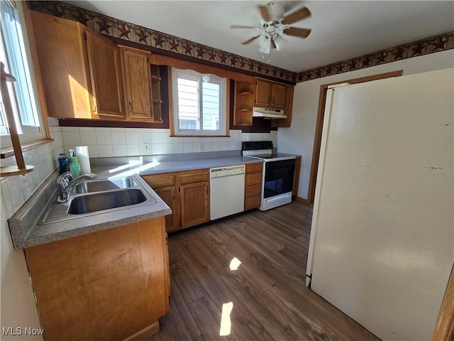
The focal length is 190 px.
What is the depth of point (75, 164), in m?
1.68
